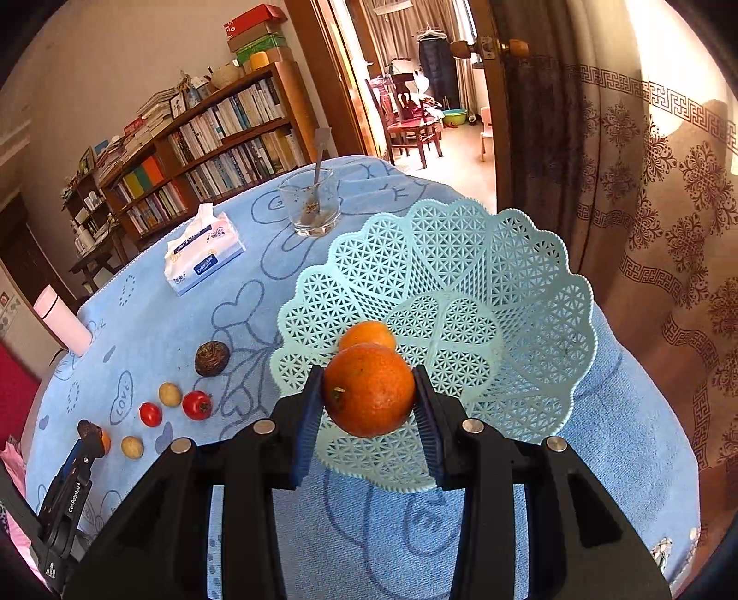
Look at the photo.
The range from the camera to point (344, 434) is 16.1cm.
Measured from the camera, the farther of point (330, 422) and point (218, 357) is point (218, 357).
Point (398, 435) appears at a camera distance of 16.5cm.
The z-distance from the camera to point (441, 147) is 273.4cm.
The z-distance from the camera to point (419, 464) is 13.4cm.
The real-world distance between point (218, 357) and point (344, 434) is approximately 15.6cm.
